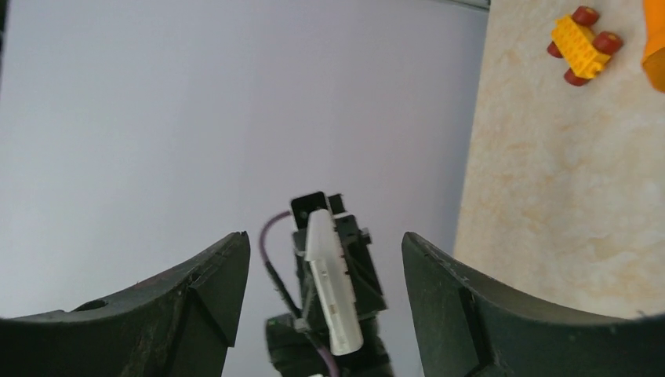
Q: the remote located at x=332, y=294 less than 5cm from the end effector fingertips
A: Yes.
